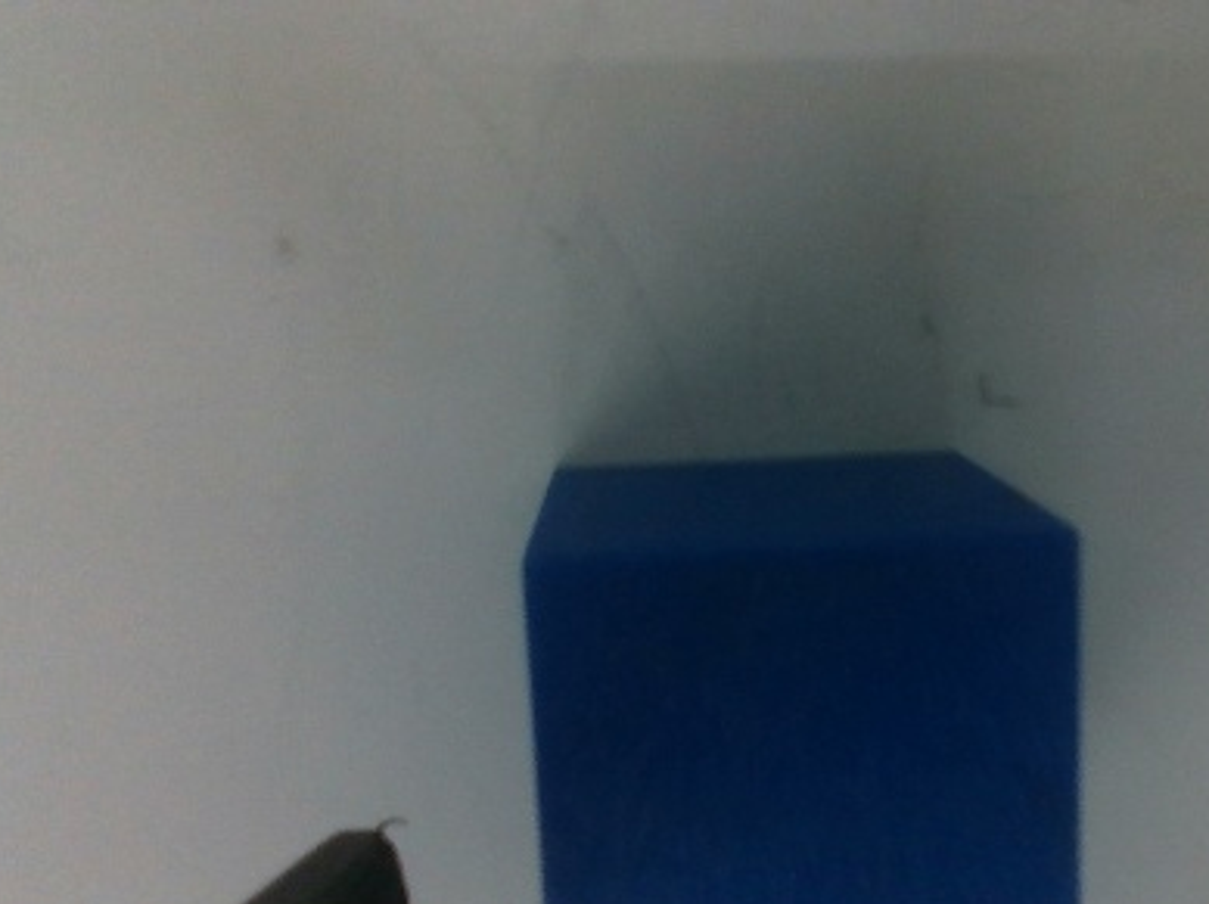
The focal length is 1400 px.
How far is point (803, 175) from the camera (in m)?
0.158
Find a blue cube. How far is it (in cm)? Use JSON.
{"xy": [803, 762], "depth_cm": 11.7}
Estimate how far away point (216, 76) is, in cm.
15.0
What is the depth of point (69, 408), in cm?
15.6
